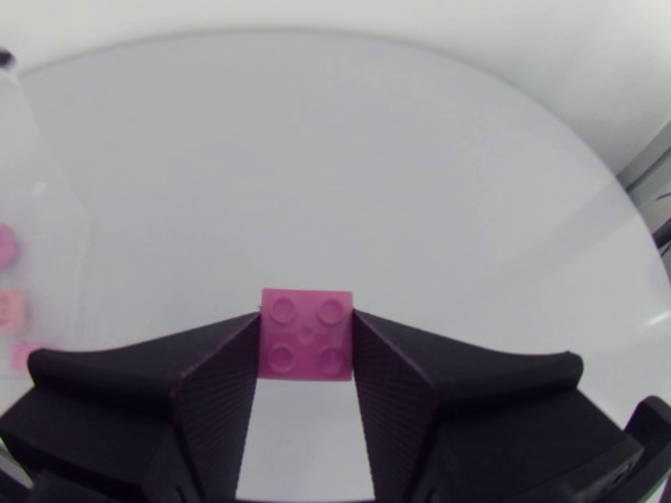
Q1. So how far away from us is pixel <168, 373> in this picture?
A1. Around 4.4 cm

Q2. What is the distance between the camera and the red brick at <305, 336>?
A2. Around 10.2 cm

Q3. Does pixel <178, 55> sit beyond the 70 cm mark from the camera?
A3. No

